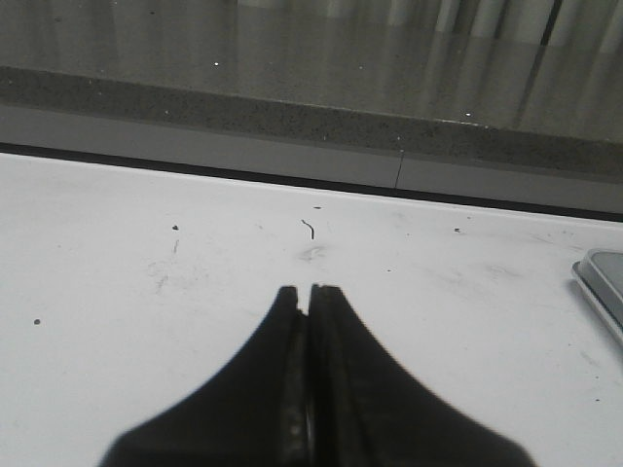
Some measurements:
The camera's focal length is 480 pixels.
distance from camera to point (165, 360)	30.7 cm
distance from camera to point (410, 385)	7.6 cm
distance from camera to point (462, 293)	40.4 cm
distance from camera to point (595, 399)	32.0 cm
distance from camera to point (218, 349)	32.0 cm
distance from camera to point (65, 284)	35.6 cm
